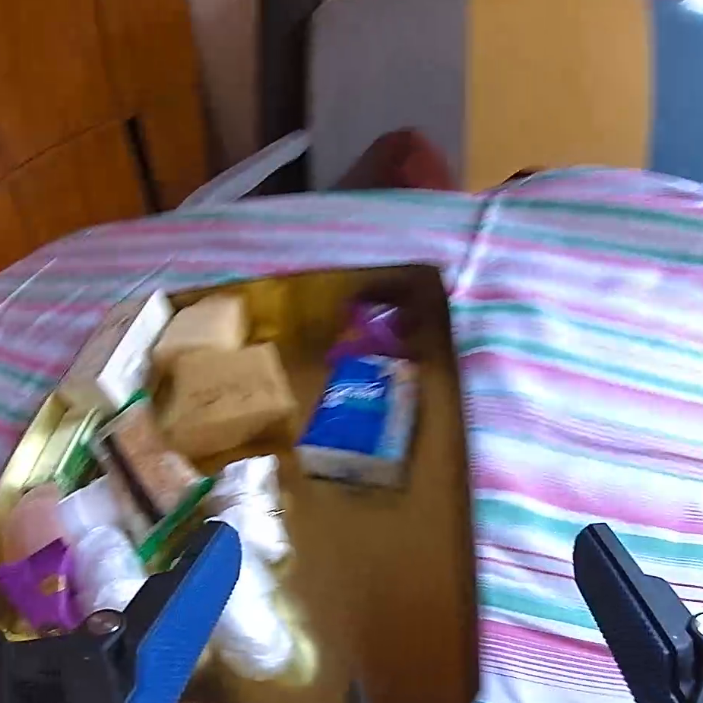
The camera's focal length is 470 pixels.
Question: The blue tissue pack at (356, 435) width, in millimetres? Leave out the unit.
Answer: 53

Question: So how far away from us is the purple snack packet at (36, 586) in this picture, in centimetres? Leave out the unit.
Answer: 16

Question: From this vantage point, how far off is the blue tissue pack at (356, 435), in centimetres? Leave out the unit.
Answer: 24

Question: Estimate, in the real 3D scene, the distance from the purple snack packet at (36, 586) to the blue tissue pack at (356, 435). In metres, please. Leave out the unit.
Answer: 0.19

